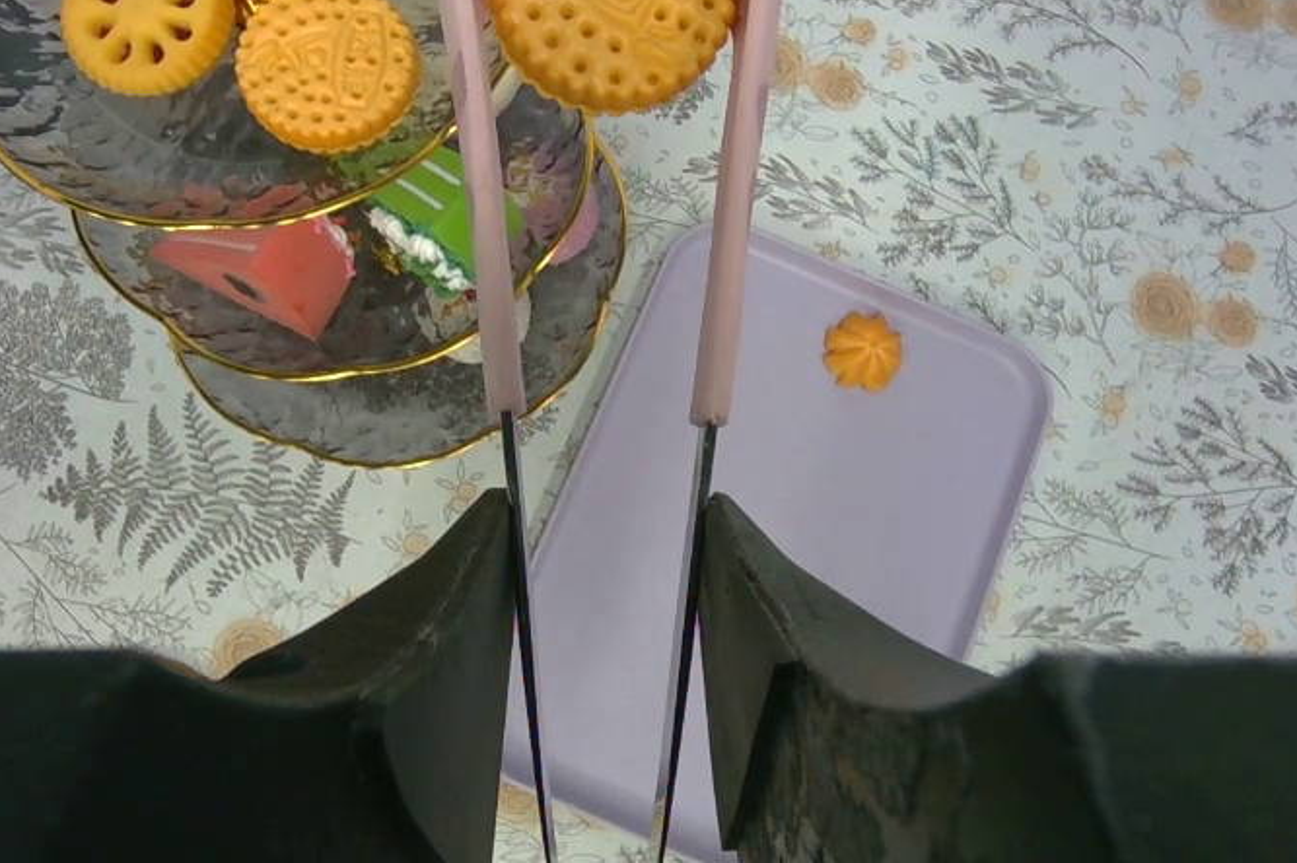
Hey, how wide's the small orange pastry at 862,346? I need it in mm. Roughly is fine. Digits only.

41

Estimate depth: the red slice at 257,271. I need it in mm. Roughly is fine. Digits only.

288

